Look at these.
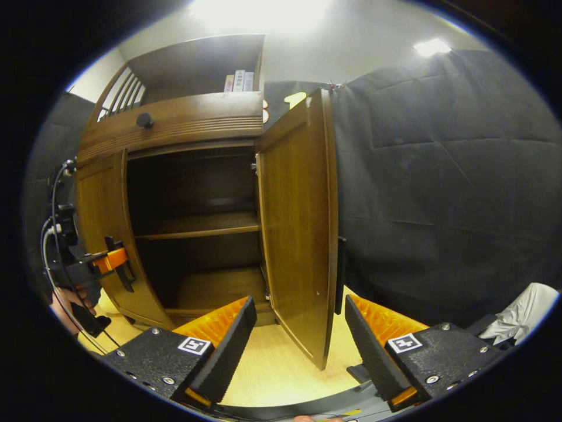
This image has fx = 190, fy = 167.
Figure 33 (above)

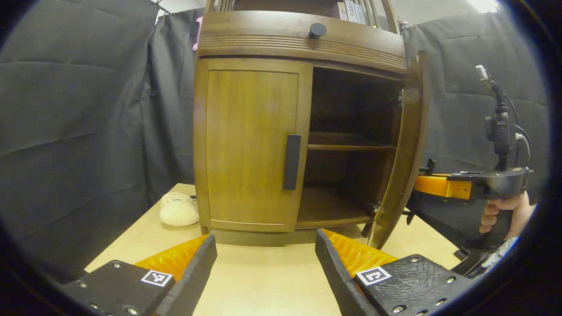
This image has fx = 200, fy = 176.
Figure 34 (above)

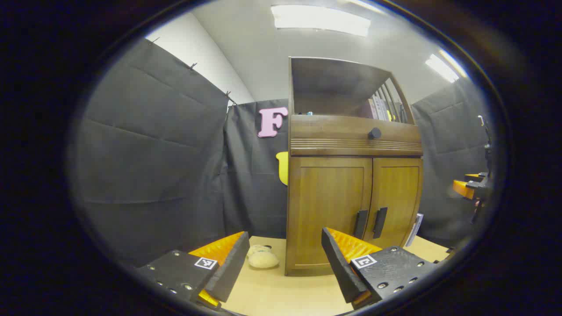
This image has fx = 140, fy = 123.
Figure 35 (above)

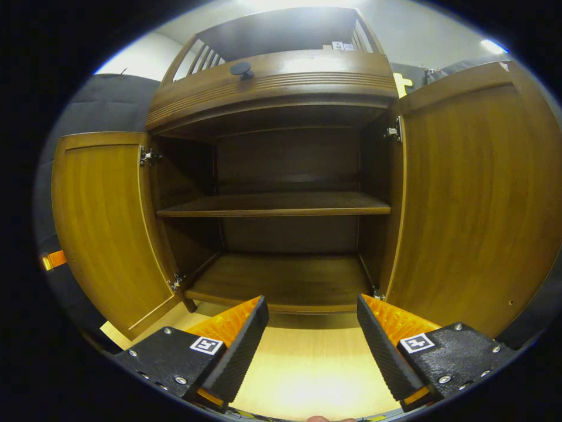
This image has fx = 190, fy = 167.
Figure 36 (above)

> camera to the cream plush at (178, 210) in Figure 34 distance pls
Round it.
Roughly 23 inches from the viewpoint.
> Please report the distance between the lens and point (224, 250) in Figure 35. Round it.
Maybe 3 inches.
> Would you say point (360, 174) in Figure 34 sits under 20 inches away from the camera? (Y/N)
N
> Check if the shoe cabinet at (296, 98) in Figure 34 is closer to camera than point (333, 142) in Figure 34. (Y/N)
Y
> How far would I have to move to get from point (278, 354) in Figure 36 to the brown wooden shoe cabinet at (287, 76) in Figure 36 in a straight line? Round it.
Roughly 27 inches in a straight line.
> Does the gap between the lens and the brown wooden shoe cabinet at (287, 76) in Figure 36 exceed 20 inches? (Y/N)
N
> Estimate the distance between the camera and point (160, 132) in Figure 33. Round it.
Looks like 13 inches.
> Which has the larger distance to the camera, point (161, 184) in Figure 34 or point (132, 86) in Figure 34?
Point (161, 184) in Figure 34, it's more distant.
